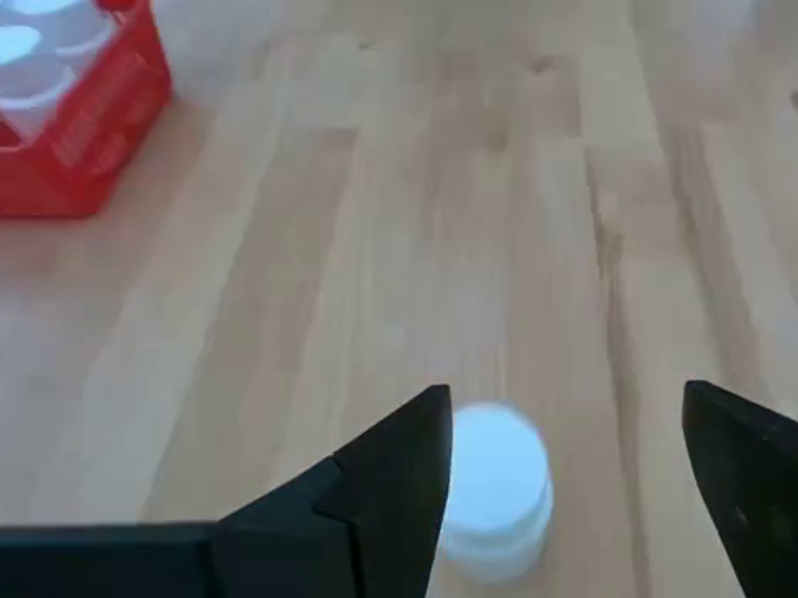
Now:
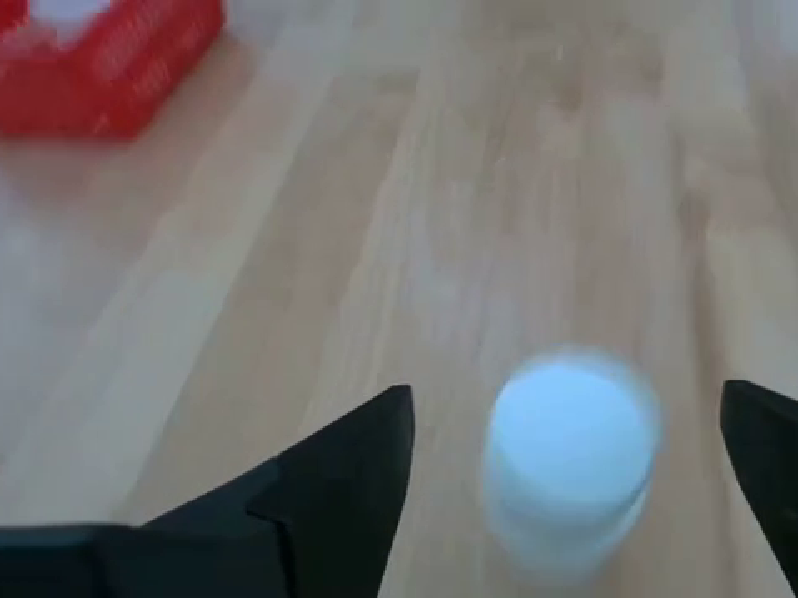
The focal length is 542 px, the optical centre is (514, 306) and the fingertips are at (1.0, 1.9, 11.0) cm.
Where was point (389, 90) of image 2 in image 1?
[332, 146]
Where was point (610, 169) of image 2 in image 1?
[534, 209]
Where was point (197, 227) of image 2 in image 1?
[166, 289]
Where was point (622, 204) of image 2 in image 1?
[544, 241]
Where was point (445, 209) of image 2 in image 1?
[389, 256]
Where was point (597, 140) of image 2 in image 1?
[522, 183]
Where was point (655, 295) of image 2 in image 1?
[575, 323]
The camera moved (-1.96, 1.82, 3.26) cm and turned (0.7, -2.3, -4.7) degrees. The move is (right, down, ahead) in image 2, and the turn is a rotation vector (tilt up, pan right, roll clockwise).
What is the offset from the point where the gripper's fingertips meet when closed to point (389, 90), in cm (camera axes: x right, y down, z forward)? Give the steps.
In image 1: (332, 146)
Lens distortion: small
With the camera's turn undone = (332, 146) rotated by (-0.7, 2.3, 4.7) degrees = (370, 142)
Parallax in y = 142 − 90 = 52 px
Pixels from centre = 142 − 306 = -164 px
Depth = (focal length × move down − pixels from centre × move ahead) ÷ parallax = (542 × 1.82 − (-164) × 3.26) ÷ 52 = (986.44 − (-534.64)) ÷ 52 = 1521.08 ÷ 52 = 29.3 cm
Right of the camera = (x − centre x) × depth ÷ focal length = (389 − 514) × 29.3 ÷ 542 = -6.8 cm
Down from the camera = (y − centre y) × depth ÷ focal length = (90 − 306) × 29.3 ÷ 542 = -11.7 cm
From the fingertips = (right, down, depth) − fingertips = (-6.8, -11.7, 29.3) − (1.0, 1.9, 11.0) = (-7.8, -13.6, 18.3) cm
Is that point where the fingertips would close? no
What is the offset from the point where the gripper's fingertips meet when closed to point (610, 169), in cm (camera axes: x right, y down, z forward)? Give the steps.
In image 1: (534, 209)
Lens distortion: small
With the camera's turn undone = (534, 209) rotated by (-0.7, 2.3, 4.7) degrees = (563, 218)
Parallax in y = 218 − 169 = 49 px
Pixels from centre = 218 − 306 = -88 px
Depth = (focal length × move down − pixels from centre × move ahead) ÷ parallax = (542 × 1.82 − (-88) × 3.26) ÷ 49 = (986.44 − (-286.88)) ÷ 49 = 1273.32 ÷ 49 = 26.0 cm
Right of the camera = (x − centre x) × depth ÷ focal length = (610 − 514) × 26.0 ÷ 542 = 4.6 cm
Down from the camera = (y − centre y) × depth ÷ focal length = (169 − 306) × 26.0 ÷ 542 = -6.6 cm
From the fingertips = (right, down, depth) − fingertips = (4.6, -6.6, 26.0) − (1.0, 1.9, 11.0) = (3.6, -8.5, 15.0) cm
Is that point where the fingertips would close? no
